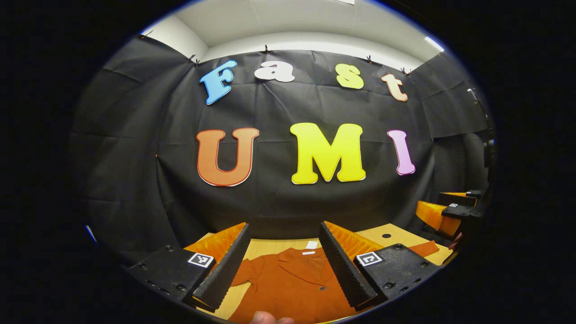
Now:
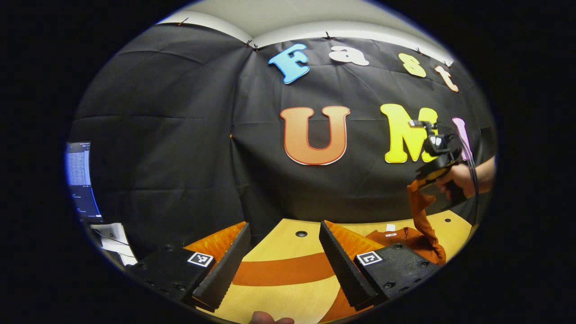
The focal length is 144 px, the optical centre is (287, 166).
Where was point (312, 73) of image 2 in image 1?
[233, 93]
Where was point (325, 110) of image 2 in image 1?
[235, 132]
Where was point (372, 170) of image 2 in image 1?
[278, 191]
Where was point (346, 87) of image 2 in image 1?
[260, 108]
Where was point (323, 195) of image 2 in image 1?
[234, 214]
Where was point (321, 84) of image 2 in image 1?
[238, 105]
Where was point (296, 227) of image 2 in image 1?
hidden
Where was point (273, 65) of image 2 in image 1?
[202, 83]
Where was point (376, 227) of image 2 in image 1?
[297, 244]
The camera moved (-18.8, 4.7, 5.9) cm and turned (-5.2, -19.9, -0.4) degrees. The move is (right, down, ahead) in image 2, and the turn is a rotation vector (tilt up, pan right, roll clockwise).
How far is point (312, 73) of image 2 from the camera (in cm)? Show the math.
Match in image 1: (233, 93)
Lens distortion: too large to triangulate
Depth ~ 59.6 cm
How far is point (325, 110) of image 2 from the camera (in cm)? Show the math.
Match in image 1: (235, 132)
Lens distortion: too large to triangulate
Depth ~ 59.5 cm
